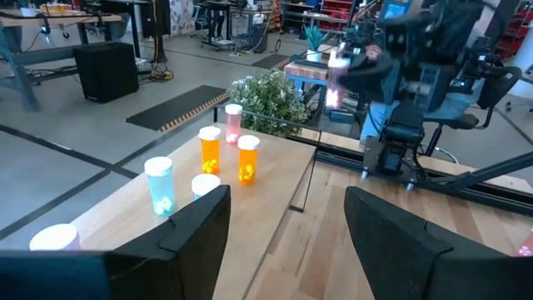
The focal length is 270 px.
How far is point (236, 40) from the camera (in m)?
5.888
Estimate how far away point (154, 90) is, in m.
3.476
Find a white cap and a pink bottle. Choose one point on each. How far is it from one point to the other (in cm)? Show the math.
White cap: pixel (158, 165), depth ≈ 27.6 cm
Pink bottle: pixel (234, 108), depth ≈ 43.1 cm
Offset in the image plane ≈ 10.1 cm
Depth offset = 43.1 - 27.6 = 15.5 cm
Distance = √(offset in the image plane² + depth offset²) = √(10.1² + 15.5²) = 18.5 cm
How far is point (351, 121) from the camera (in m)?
2.754
